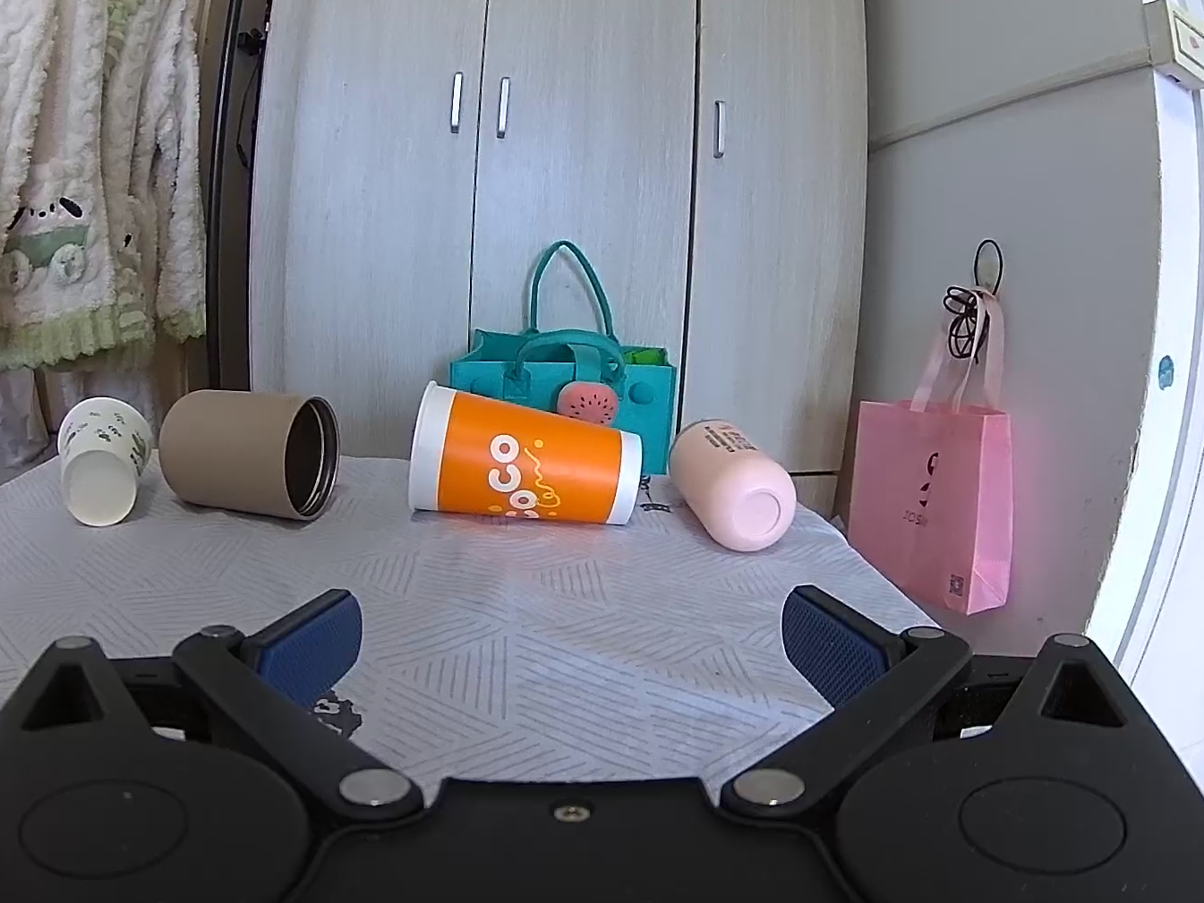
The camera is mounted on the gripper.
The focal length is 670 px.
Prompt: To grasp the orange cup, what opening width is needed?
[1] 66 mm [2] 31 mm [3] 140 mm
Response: 1

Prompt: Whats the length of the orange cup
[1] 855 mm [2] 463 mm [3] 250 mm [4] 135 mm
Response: 4

